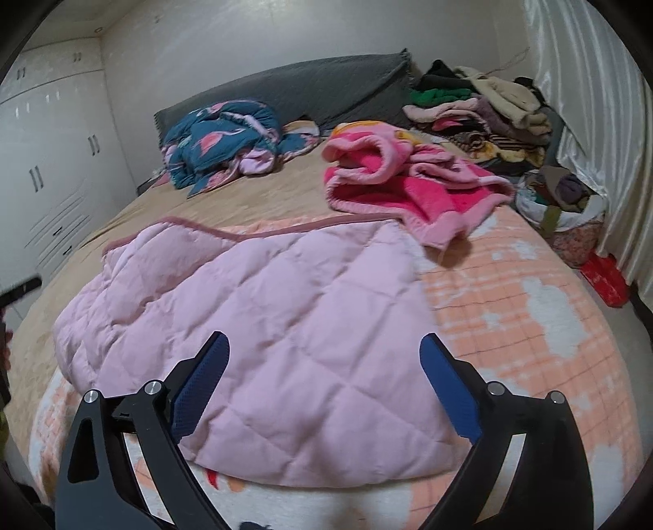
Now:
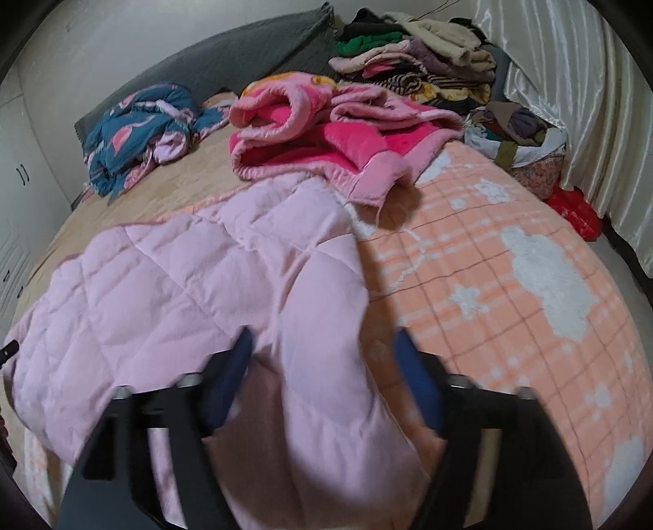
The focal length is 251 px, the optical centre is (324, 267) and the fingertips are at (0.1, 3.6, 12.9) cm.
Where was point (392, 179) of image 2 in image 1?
[453, 232]
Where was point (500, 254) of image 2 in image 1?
[520, 294]
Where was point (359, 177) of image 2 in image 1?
[430, 227]
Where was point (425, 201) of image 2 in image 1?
[473, 251]
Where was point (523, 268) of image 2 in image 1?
[534, 306]
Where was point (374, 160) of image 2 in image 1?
[443, 216]
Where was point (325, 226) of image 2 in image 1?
[400, 261]
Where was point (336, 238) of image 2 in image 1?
[408, 270]
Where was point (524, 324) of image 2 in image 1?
[528, 341]
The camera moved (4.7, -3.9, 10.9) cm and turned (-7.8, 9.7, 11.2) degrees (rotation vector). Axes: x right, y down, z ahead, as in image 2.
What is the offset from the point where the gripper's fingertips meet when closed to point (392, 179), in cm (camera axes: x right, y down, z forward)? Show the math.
In image 1: (453, 232)
Lens distortion: too large to triangulate
Estimated depth ≈ 24.9 cm
Right of the camera ≈ 7.1 cm
Down from the camera ≈ -9.4 cm
From the fingertips = (right, down, depth) - fingertips = (7.1, -9.4, 24.9) - (0.1, 3.6, 12.9) = (7.0, -13.0, 12.0) cm
Is that point where the fingertips would close? no
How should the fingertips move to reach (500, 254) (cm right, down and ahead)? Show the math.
In image 1: (520, 294)
Lens distortion: too large to triangulate
Estimated depth ≈ 21.9 cm
Right of the camera ≈ 18.8 cm
Down from the camera ≈ -1.4 cm
From the fingertips = (right, down, depth) - fingertips = (18.8, -1.4, 21.9) - (0.1, 3.6, 12.9) = (18.7, -5.0, 9.0) cm
Is that point where the fingertips would close? no
